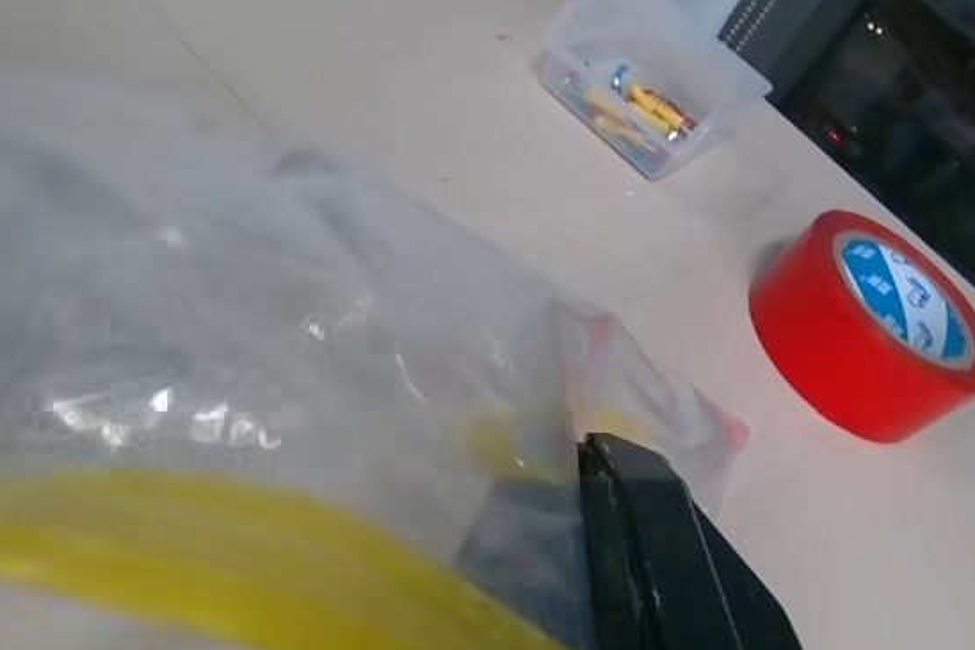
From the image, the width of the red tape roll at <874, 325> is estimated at 10.3 centimetres.
